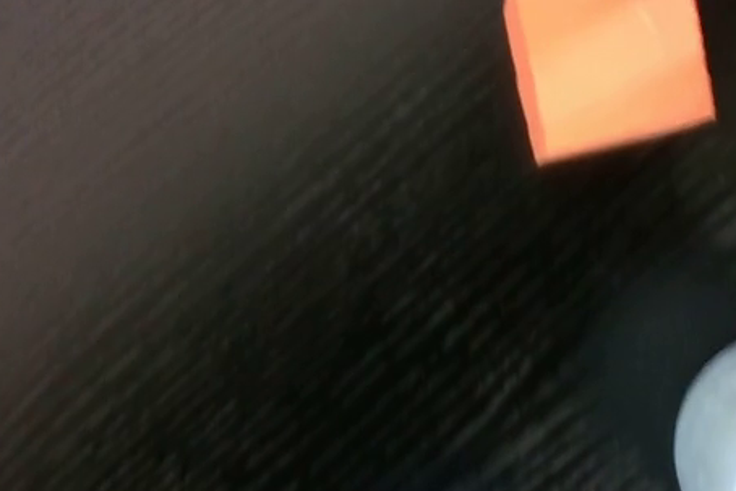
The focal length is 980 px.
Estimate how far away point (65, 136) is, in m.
0.25
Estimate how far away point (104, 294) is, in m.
0.25
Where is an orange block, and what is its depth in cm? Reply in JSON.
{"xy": [608, 42], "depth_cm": 23.1}
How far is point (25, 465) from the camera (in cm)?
25.5
